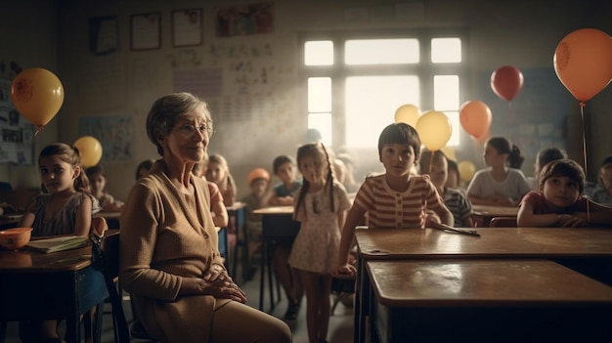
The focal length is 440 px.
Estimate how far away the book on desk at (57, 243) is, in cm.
167.4
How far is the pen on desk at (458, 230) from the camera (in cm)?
177.1
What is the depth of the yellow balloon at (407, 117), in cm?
413.7
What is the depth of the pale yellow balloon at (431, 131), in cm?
326.2
